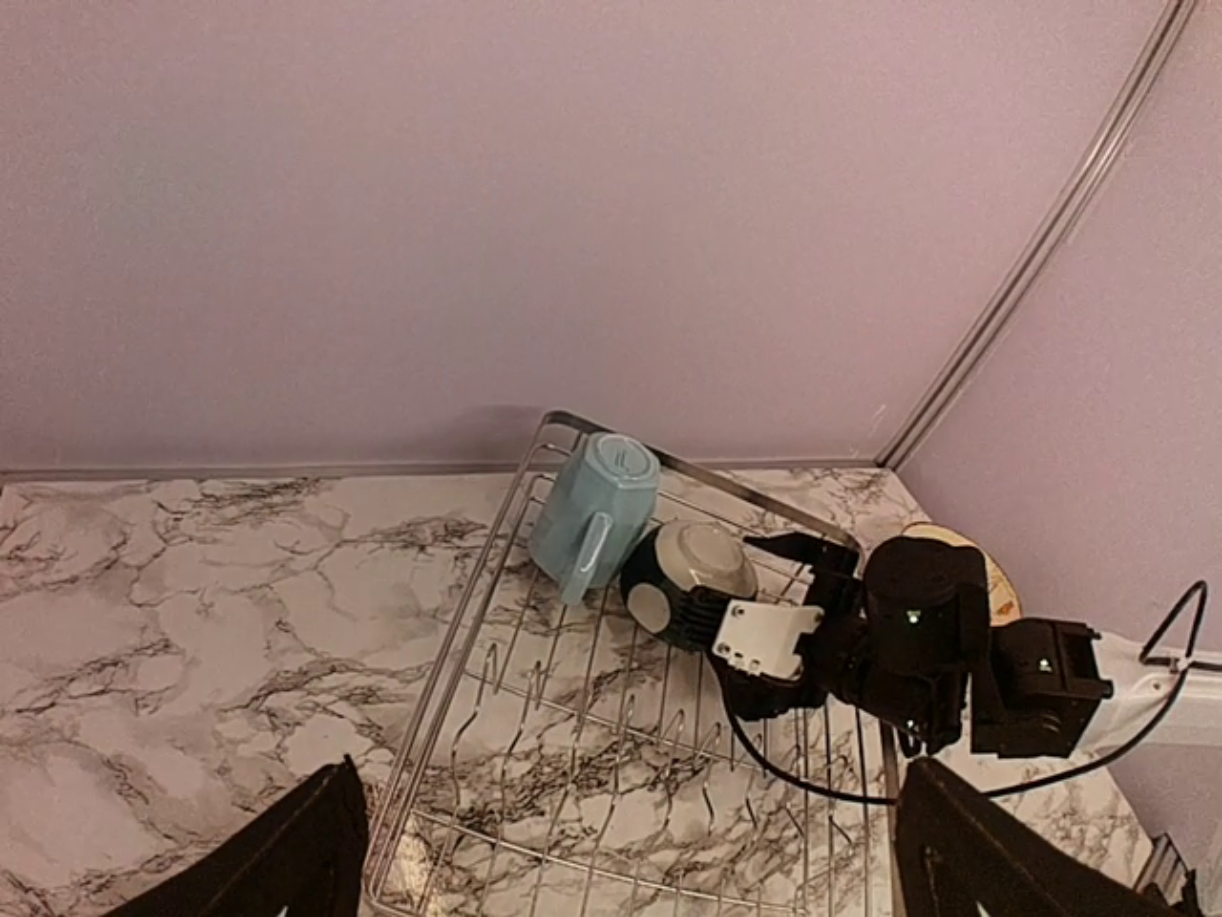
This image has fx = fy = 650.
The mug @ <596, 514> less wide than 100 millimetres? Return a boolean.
True
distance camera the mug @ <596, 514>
Close to 45.5 centimetres.
